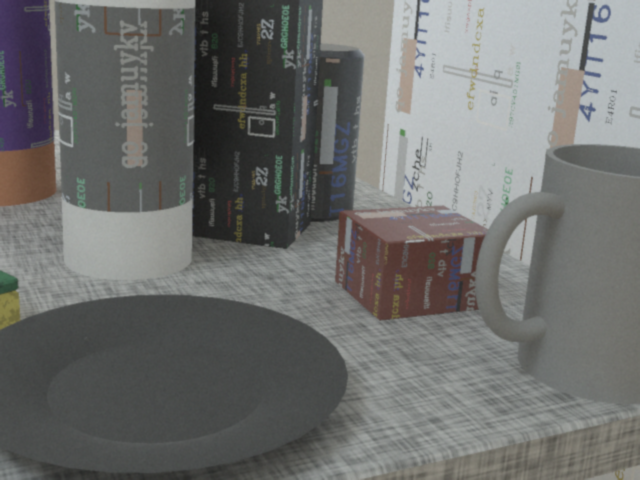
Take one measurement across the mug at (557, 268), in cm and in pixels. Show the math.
Actual size ~ 11.2 cm
Endpoints: (557, 146), (557, 389)
Apparent size = 389 - 146 = 243 px
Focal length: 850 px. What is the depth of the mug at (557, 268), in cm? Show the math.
Depth = focal length * actual size / apparent size = 850 * 11.2 / 243 = 39.2 cm
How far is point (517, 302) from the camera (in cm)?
48.3
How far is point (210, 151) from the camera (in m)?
0.543
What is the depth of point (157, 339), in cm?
39.7
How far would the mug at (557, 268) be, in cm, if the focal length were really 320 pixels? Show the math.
Depth = focal length * actual size / apparent size = 320 * 11.2 / 243 = 14.7 cm
